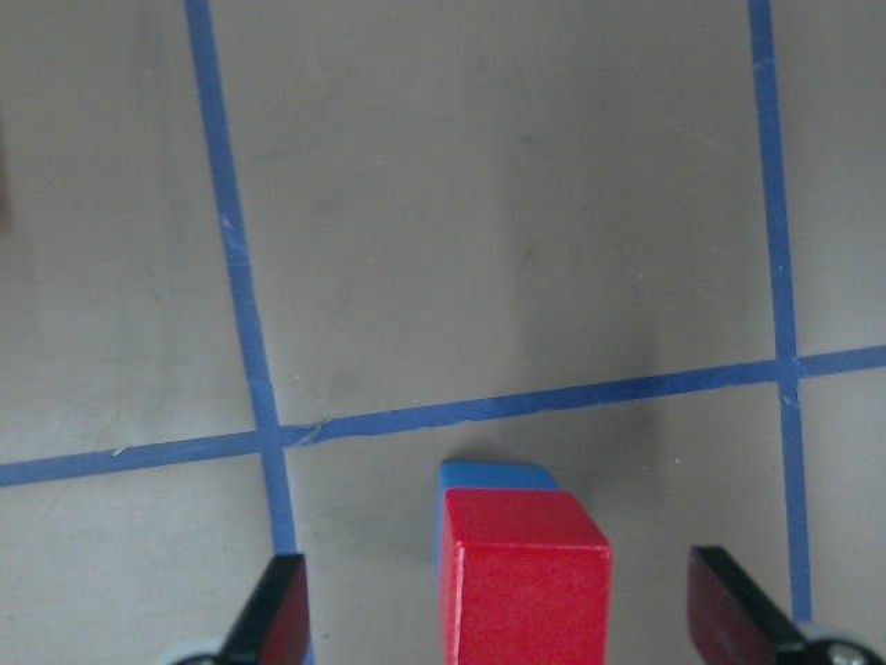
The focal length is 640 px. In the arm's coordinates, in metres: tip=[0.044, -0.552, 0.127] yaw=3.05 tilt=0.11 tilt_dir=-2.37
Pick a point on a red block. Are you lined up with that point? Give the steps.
Red block: pixel (523, 574)
Where the gripper would land: (453, 454)
Offset right in the picture ≈ 0.014 m
Offset up in the picture ≈ -0.017 m
Picture right, in the arm's axes = (cos(yaw), sin(yaw)) = (cos(3.05), sin(3.05)) = (-0.996, 0.091)
Picture up, in the arm's axes = (-sin(yaw), cos(yaw)) = (-0.091, -0.996)
Move = offset right × picture right + offset up × picture up = 0.014 × (-0.996, 0.091) + (-0.017) × (-0.091, -0.996) = (-0.012, 0.018) m
New position = tip + move = (0.044, -0.552) + (-0.012, 0.018) = (0.032, -0.534) m
Length of the move = √((-0.012)² + 0.018²) = 0.022 m
Lined up (within 0.02 m)? 0.022 ≥ 0.02, so no
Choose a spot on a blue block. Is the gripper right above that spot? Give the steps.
Blue block: pixel (492, 477)
Where the gripper would land: (453, 454)
Offset right in the picture ≈ 0.015 m
Offset up in the picture ≈ -0.006 m
Picture right, in the arm's axes = (cos(yaw), sin(yaw)) = (cos(3.05), sin(3.05)) = (-0.996, 0.091)
Picture up, in the arm's axes = (-sin(yaw), cos(yaw)) = (-0.091, -0.996)
Move = offset right × picture right + offset up × picture up = 0.015 × (-0.996, 0.091) + (-0.006) × (-0.091, -0.996) = (-0.014, 0.007) m
New position = tip + move = (0.044, -0.552) + (-0.014, 0.007) = (0.030, -0.545) m
Length of the move = √((-0.014)² + 0.007²) = 0.016 m
Lined up (within 0.02 m)? 0.016 < 0.02, so yes
